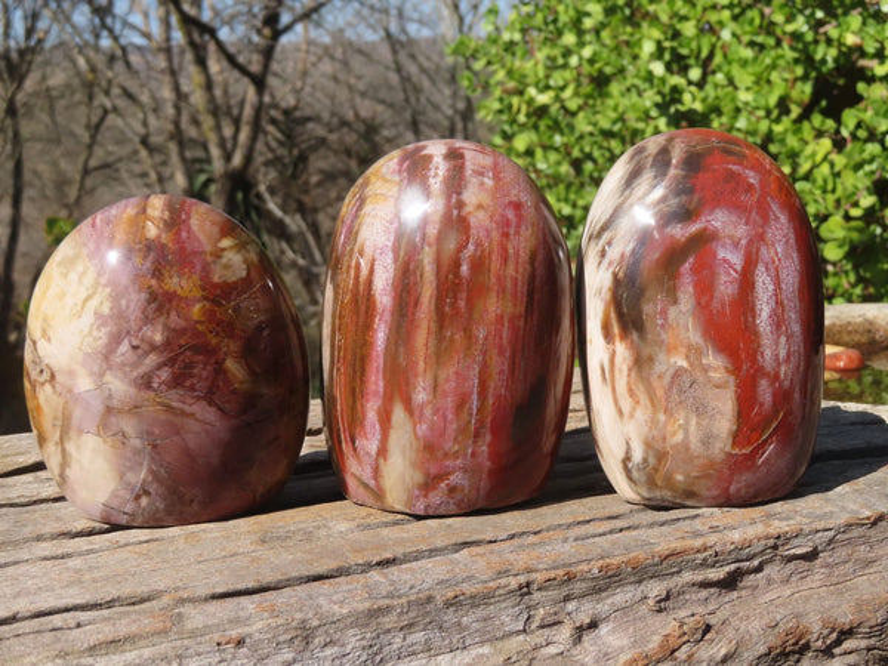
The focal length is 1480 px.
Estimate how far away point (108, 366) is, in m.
0.48
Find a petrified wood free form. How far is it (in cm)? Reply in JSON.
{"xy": [699, 324], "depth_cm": 48.0}
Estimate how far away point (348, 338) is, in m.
0.49
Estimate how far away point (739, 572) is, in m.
0.48
